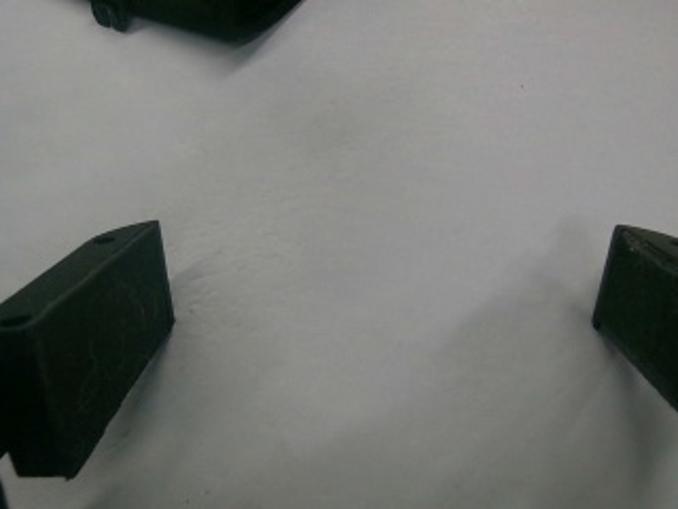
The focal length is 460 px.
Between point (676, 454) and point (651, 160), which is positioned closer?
point (676, 454)

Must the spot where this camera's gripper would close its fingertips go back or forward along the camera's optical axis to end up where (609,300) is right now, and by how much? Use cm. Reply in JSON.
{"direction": "back", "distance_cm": 2.5}

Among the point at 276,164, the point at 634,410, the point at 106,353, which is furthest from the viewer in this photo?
the point at 276,164

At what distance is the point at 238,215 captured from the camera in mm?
109

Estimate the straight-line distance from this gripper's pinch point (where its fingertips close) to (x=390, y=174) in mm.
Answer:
22

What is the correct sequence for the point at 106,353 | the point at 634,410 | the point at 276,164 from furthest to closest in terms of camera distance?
the point at 276,164 → the point at 634,410 → the point at 106,353

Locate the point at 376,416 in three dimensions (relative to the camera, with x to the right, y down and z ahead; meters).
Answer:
(0.007, 0.032, 0.090)

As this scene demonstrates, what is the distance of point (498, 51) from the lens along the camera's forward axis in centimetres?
13.2

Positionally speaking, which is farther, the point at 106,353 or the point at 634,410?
the point at 634,410

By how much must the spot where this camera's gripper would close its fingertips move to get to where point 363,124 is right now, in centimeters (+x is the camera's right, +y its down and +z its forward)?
(-0.7, -3.6, 1.0)

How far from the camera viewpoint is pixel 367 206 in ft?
0.362

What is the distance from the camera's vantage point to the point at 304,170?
0.115 m

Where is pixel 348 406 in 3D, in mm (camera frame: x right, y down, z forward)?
(2, 30, 91)

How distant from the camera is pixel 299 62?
13.0 centimetres

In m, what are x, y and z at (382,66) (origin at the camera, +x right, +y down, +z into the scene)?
(0.012, -0.053, 0.129)

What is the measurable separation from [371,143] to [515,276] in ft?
0.160

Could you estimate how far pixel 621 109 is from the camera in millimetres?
124

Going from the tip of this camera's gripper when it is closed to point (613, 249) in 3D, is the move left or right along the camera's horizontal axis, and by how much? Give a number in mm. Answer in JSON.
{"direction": "right", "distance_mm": 36}

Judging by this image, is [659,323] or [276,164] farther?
[276,164]

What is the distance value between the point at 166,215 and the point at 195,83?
4.1 centimetres

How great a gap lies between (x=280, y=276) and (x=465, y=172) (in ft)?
0.172

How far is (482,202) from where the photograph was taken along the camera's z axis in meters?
0.111

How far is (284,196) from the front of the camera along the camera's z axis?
0.111m

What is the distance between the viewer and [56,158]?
4.57 inches

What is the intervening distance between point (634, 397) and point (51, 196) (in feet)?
0.451

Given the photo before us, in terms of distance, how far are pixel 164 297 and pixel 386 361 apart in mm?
46
